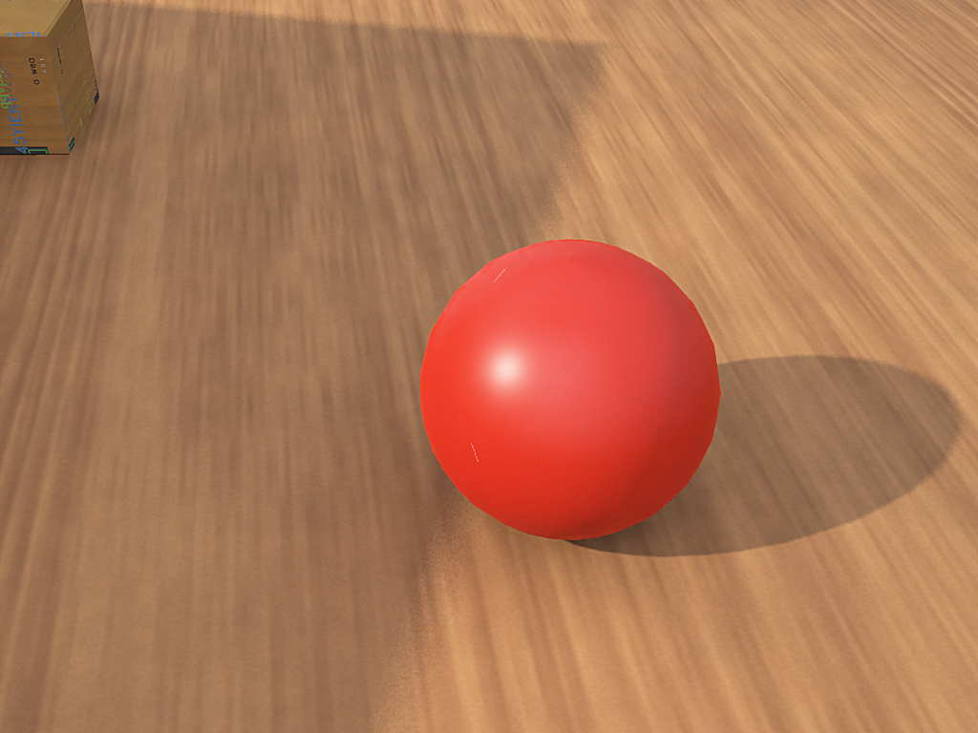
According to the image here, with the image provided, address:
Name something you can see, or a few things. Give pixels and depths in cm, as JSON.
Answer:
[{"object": "ball", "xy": [569, 389], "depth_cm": 20.6}]

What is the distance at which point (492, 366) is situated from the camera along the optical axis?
8.30 inches

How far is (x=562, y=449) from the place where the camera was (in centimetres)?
20.8

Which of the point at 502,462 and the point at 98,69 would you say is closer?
the point at 502,462

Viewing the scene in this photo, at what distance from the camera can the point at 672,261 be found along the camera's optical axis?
331mm

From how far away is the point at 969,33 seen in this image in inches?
18.77

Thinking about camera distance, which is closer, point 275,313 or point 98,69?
point 275,313

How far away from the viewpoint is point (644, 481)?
214 millimetres

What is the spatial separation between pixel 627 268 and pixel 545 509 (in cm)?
4.5

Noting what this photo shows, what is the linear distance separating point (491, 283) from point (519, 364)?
19 millimetres

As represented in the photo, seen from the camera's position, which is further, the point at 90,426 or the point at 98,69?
the point at 98,69

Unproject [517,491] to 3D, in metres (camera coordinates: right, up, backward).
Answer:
(0.005, -0.022, -0.215)

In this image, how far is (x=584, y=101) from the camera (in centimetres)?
41.7

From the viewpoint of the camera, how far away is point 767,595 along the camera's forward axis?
23.1 cm

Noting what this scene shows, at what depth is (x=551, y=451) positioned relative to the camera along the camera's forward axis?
20.9 cm

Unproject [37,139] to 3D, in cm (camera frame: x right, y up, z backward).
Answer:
(-13.7, 6.9, -37.3)

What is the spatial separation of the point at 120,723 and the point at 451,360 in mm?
82

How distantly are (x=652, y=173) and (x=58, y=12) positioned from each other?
185 millimetres
